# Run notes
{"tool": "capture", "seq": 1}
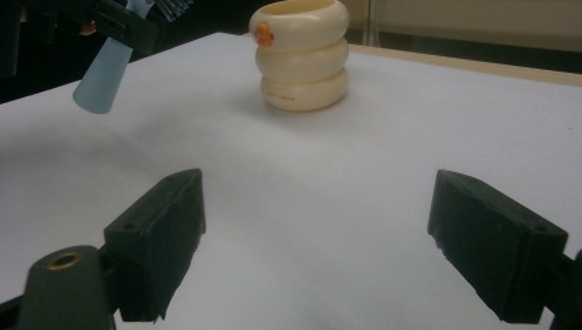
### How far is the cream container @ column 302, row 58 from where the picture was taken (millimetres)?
294 millimetres

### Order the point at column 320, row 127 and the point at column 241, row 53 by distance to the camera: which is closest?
the point at column 320, row 127

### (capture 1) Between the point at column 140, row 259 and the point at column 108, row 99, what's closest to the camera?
the point at column 140, row 259

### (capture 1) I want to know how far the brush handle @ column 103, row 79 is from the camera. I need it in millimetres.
249 millimetres

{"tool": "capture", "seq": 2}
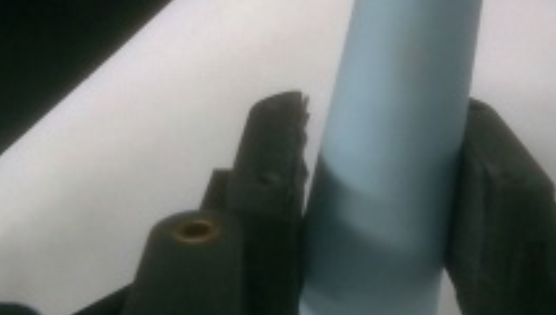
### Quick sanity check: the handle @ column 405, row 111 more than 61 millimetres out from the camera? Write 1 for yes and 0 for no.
1

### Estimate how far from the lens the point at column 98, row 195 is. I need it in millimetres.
303 millimetres

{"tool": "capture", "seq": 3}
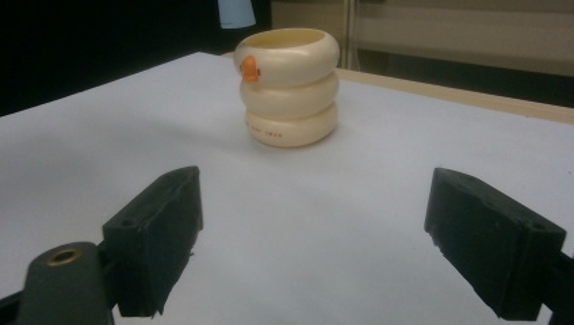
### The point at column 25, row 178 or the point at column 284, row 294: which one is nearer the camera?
the point at column 284, row 294

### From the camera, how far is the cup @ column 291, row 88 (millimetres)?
269 millimetres

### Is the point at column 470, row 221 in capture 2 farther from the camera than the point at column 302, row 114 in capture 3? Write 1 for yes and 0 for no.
0

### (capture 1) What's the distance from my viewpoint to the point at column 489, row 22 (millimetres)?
1330 millimetres

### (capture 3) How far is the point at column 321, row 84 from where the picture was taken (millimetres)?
278 millimetres

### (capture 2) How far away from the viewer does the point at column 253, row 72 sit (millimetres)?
292 millimetres

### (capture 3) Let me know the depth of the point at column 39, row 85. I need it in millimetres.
577 millimetres

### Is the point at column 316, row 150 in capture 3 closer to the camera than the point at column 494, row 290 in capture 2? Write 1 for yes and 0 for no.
0

